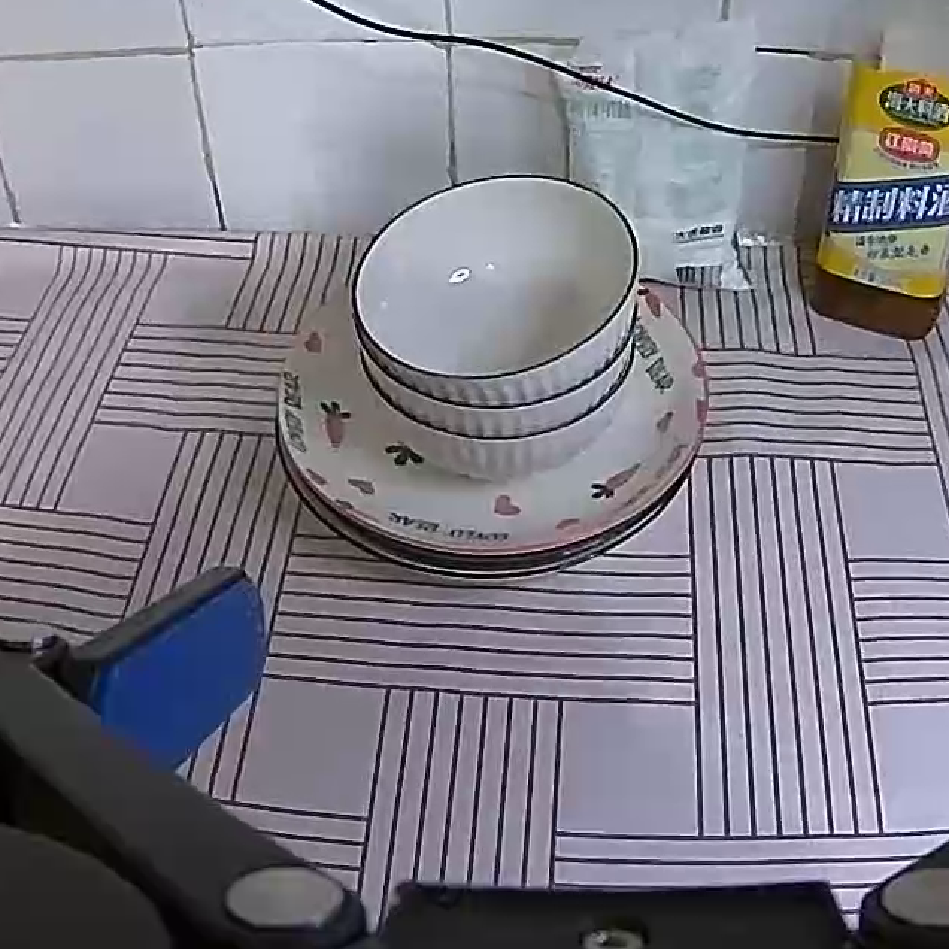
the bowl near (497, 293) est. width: 116 millimeters.
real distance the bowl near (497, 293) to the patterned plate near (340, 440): 101 millimeters.
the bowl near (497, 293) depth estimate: 484 millimeters.
